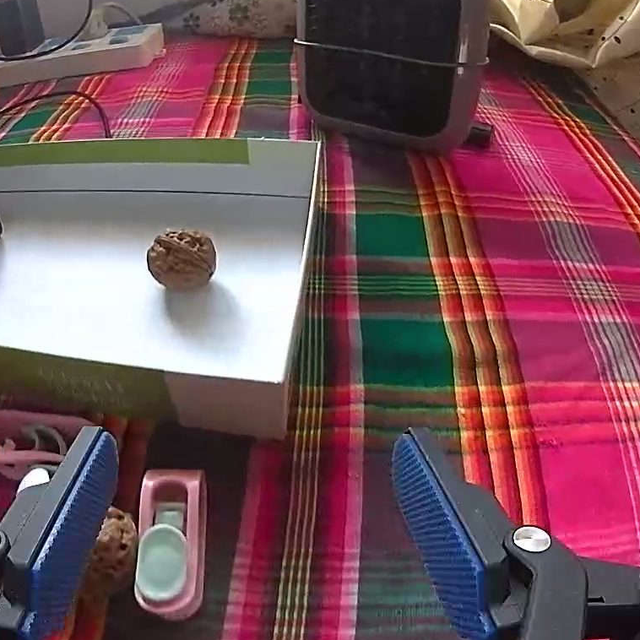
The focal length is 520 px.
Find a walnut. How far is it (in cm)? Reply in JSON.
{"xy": [181, 258], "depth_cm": 22.0}
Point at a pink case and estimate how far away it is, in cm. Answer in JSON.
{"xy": [170, 545], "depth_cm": 13.5}
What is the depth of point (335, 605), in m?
0.138
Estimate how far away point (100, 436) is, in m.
0.110
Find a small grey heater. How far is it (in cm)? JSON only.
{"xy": [390, 39], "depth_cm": 26.4}
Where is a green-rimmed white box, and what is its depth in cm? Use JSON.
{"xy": [52, 360], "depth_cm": 16.9}
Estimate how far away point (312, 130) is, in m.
0.338
